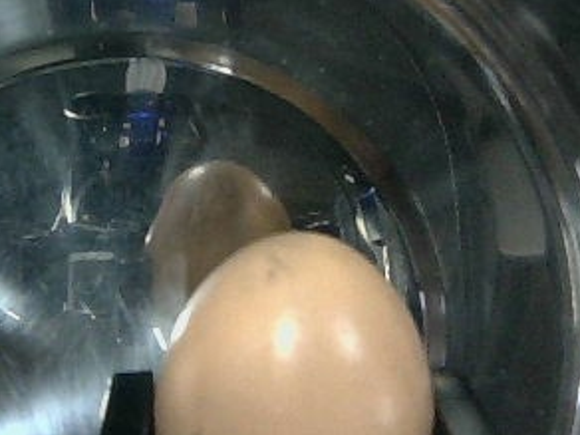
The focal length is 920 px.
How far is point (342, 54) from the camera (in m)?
0.183
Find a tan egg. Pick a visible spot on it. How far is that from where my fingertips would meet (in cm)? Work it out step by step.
Where the fingertips would meet: at (283, 424), depth ≈ 16.0 cm
Tan egg: at (217, 209), depth ≈ 18.8 cm
Ahead = object depth − fingertip depth = 18.8 − 16.0 = 2.8 cm
Right of the fingertips ≈ -1.1 cm
Down from the fingertips ≈ -3.4 cm
Distance = √(ahead² + right² + down²) = √(2.8² + (-1.1)² + (-3.4)²) = 4.5 cm
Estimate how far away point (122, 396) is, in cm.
14.6
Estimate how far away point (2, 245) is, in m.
0.189
